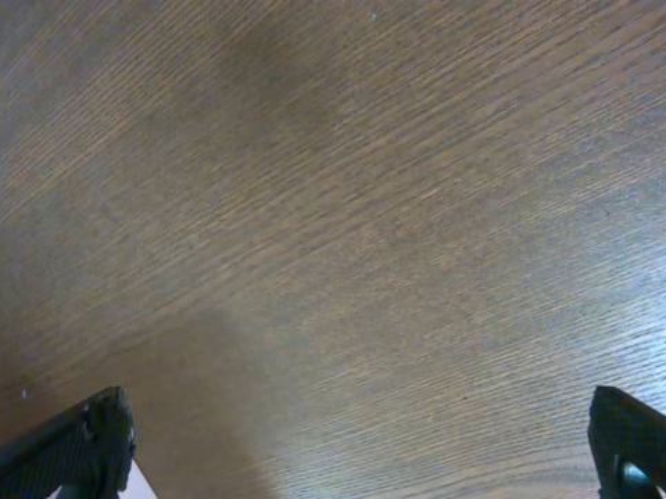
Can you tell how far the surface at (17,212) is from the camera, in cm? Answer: 27.4cm
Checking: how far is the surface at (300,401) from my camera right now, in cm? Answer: 25.5cm
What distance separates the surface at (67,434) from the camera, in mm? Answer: 75mm
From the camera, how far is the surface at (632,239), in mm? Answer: 186mm
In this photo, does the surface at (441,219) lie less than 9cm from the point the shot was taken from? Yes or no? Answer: No
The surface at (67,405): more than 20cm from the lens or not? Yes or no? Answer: Yes
